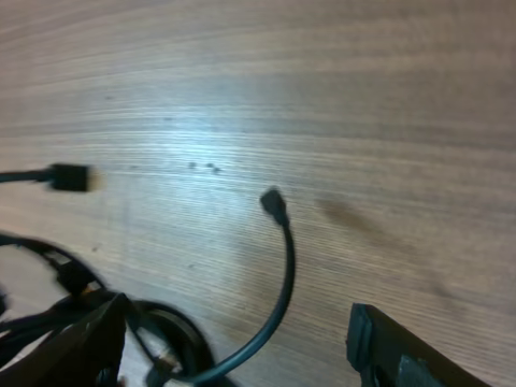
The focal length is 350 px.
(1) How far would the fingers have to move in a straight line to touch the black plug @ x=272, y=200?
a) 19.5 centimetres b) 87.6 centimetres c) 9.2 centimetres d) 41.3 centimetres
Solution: a
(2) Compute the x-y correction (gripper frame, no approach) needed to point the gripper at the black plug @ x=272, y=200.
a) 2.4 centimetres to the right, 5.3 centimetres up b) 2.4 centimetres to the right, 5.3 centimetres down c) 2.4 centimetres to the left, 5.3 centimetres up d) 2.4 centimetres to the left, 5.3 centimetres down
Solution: b
